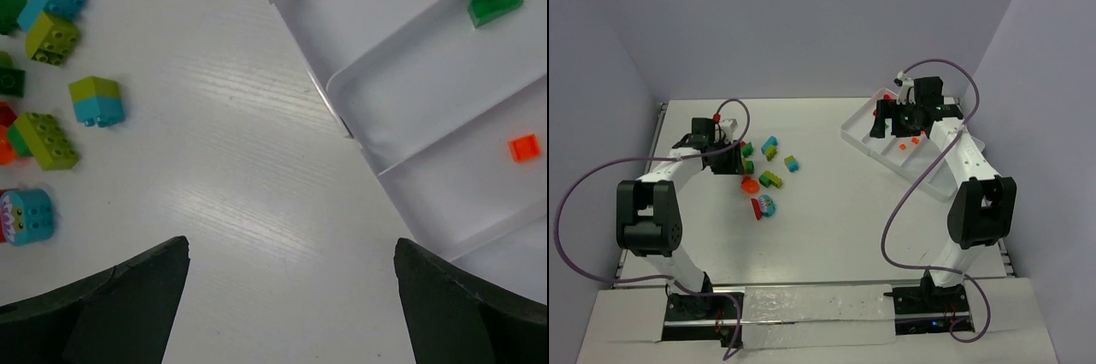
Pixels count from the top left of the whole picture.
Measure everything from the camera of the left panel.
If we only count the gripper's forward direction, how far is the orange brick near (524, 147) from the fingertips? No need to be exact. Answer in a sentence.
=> Along where the gripper points, the separation between its tips and the orange brick near (524, 147) is 0.12 metres.
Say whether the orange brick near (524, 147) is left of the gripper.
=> No.
